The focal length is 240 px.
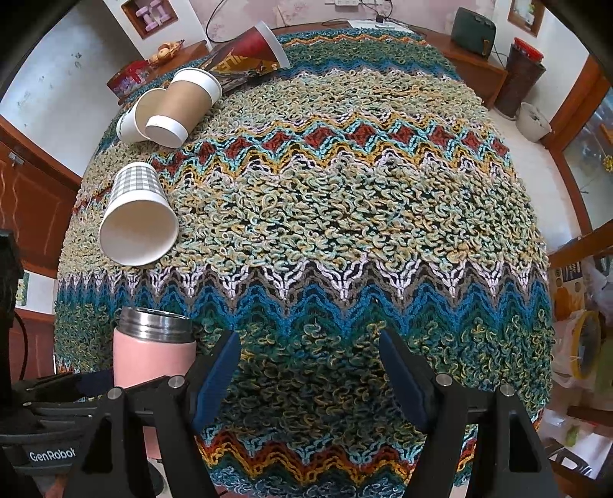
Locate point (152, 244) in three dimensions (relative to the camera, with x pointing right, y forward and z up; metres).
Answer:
(-0.141, 0.178, 0.024)

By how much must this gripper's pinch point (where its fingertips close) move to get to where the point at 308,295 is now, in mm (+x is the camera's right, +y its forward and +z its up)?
(-2, 37, 19)

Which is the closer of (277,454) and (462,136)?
(277,454)

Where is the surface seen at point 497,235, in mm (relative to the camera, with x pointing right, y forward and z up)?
(159, 152, 29)

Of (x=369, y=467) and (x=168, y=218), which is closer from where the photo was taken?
(x=369, y=467)

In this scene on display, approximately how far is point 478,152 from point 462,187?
0.190 feet

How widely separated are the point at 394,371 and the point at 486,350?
10.8 centimetres

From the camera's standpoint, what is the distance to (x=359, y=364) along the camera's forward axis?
0.486 ft

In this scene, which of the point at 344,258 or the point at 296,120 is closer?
the point at 344,258

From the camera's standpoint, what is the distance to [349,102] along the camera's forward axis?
0.202 m

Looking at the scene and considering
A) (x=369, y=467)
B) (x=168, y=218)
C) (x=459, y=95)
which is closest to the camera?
(x=369, y=467)

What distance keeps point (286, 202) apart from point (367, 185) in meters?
0.067

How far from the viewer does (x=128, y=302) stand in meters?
0.190

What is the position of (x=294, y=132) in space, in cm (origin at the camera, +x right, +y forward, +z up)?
(-1.5, 19.8, 13.1)

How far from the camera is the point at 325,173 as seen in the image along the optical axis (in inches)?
7.34

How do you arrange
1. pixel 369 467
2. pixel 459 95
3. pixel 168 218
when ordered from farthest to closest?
pixel 459 95 → pixel 168 218 → pixel 369 467

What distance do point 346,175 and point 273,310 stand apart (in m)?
0.122

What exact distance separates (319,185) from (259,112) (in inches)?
5.09

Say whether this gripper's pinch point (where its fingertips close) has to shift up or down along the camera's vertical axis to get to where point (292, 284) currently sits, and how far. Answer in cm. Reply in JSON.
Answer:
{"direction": "up", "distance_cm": 2.7}

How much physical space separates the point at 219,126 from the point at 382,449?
0.349 meters

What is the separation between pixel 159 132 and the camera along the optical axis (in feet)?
0.599

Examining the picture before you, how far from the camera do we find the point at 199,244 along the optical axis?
0.187 metres

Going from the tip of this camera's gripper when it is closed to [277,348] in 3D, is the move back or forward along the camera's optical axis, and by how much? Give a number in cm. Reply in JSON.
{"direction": "forward", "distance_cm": 3.2}

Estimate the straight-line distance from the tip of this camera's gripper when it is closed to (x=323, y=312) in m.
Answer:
0.035

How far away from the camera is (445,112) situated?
0.606ft

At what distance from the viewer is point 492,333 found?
0.449ft

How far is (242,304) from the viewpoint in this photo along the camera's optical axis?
17.3 centimetres
